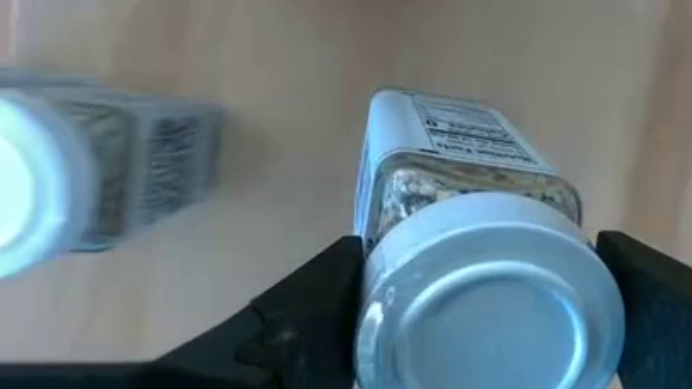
<question>Can you tell how far the point at (490, 82) is from the camera?</question>
<answer>0.265 metres</answer>
<question>The point at (316, 239) vs the point at (508, 388), which is nearer the lens?</question>
<answer>The point at (508, 388)</answer>
<question>Depth estimate for the point at (411, 244), please.</question>
<answer>0.086 metres</answer>
<question>In this picture, how far from the camera is the point at (357, 62)?</question>
<answer>0.230 metres</answer>
<question>For this image, determine the depth of the point at (377, 26).</question>
<answer>0.226 metres</answer>
<question>Find the depth of the point at (205, 258).</question>
<answer>0.253 metres</answer>
<question>I'm wondering how far the point at (357, 62) is from the point at (316, 239).</question>
<answer>0.078 metres</answer>
